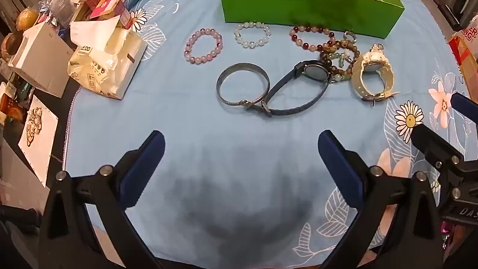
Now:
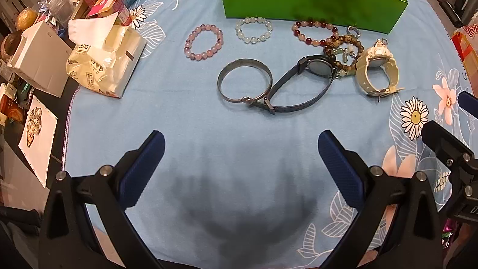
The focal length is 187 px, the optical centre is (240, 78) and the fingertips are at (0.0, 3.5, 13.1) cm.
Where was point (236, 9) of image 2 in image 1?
[235, 13]
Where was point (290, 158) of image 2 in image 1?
[286, 160]
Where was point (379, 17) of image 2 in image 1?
[375, 23]
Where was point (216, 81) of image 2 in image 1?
[215, 84]
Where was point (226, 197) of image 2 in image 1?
[224, 198]
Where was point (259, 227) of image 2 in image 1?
[256, 227]
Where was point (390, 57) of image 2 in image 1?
[385, 62]
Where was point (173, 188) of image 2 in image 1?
[173, 189]
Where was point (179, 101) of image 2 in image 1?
[179, 103]
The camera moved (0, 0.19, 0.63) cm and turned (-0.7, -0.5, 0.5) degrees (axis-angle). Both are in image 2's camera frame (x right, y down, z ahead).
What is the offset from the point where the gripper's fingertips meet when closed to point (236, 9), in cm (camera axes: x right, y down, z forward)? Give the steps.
Same point in image 1: (235, 13)
Lens distortion: small
Corrected for the turn = (235, 13) rotated by (0.7, 0.5, -0.5) degrees = (236, 10)
Parallax in y = 10 - 9 = 1 px, too small to triangulate
Depth by eye ≈ 24.7 cm
Right of the camera ≈ -0.6 cm
Down from the camera ≈ -9.6 cm
From the fingertips = (right, down, depth) - fingertips = (-0.6, -9.6, 24.7) - (0.0, 3.5, 13.1) = (-0.6, -13.1, 11.6) cm
Between the fingers? no
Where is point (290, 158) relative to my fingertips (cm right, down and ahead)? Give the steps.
Same point in image 1: (286, 160)
Lens distortion: small
Corrected for the turn = (286, 160) rotated by (0.7, 0.5, -0.5) degrees = (288, 157)
Parallax in x = 288 - 290 = -2 px, too small to triangulate
Depth by eye ≈ 16.8 cm
Right of the camera ≈ 4.9 cm
Down from the camera ≈ 7.9 cm
From the fingertips = (right, down, depth) - fingertips = (4.9, 7.9, 16.8) - (0.0, 3.5, 13.1) = (4.9, 4.4, 3.7) cm
Between the fingers? no
